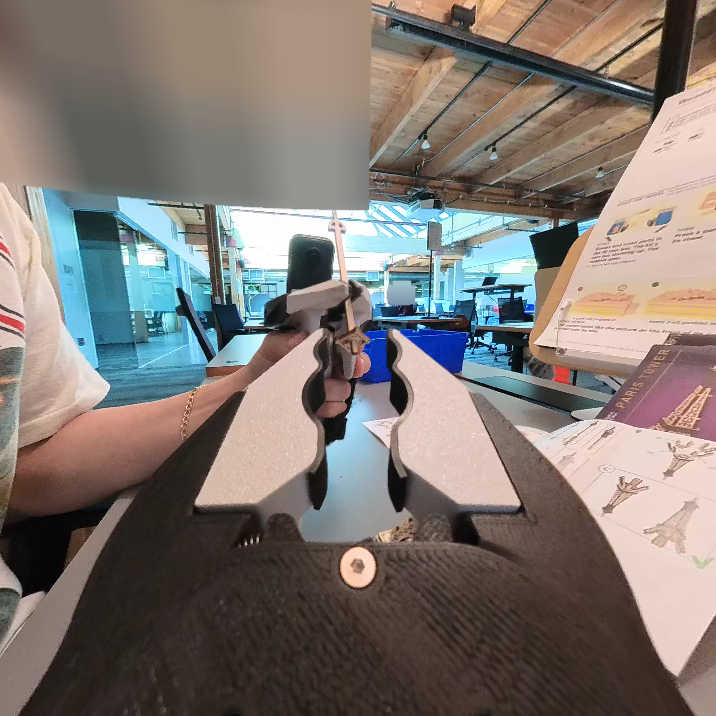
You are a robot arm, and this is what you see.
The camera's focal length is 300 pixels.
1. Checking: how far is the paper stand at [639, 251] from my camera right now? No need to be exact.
38 cm
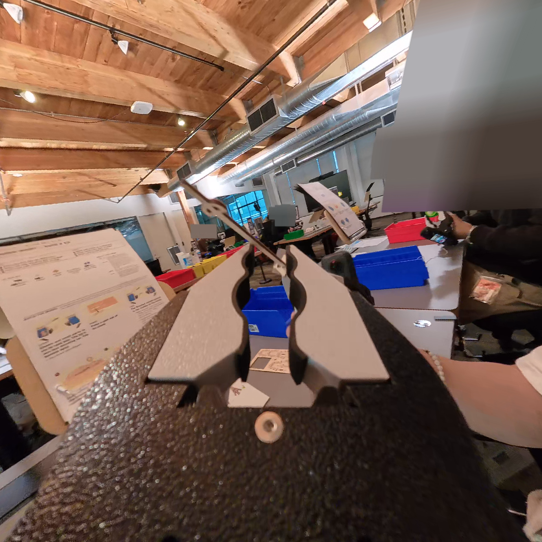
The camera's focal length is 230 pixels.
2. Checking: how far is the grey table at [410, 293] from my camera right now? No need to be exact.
76 cm
